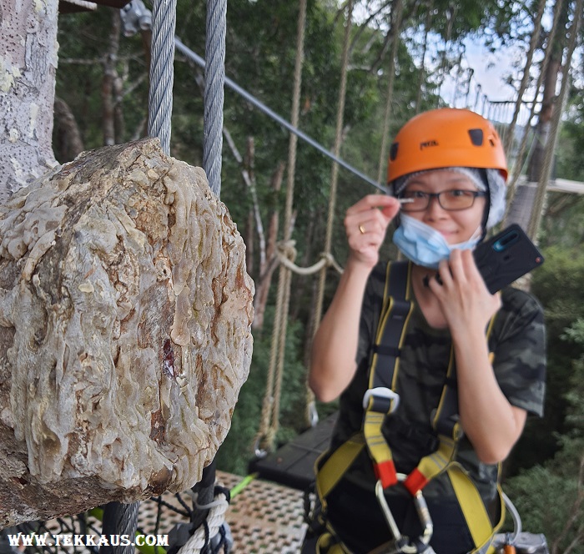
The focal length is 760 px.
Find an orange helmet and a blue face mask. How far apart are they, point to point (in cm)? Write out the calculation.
Orange helmet: pixel (445, 143), depth ≈ 124.5 cm
Blue face mask: pixel (426, 242), depth ≈ 122.9 cm
Gap in the image plane ≈ 16.7 cm
Depth gap = 124.5 − 122.9 = 1.6 cm
Distance = √(gap in the image plane² + depth gap²) = √(16.7² + 1.6²) = 16.8 cm
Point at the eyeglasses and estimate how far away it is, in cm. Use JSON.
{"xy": [442, 198], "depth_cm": 123.4}
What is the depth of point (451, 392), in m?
1.15
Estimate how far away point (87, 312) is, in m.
0.70
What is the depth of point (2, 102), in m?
0.80
